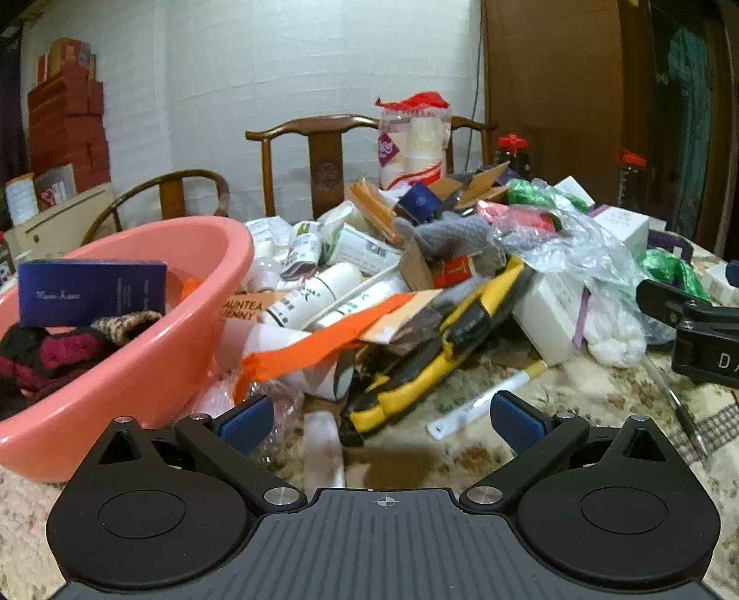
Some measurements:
distance from camera to the pink basin @ 138,369 - 13.0 cm
measured distance the yellow-black pouch @ 443,360 to the orange strip @ 318,344 - 7.2 cm
larger camera distance the yellow-black pouch @ 443,360 or the spot at pixel 543,161 - the spot at pixel 543,161
d(the spot at pixel 324,382, the pink basin @ 138,369) - 11.8 cm
sensor-to-white pen @ 480,401 distance - 22.4 cm
lens-to-orange strip @ 318,344 distance - 19.6 cm
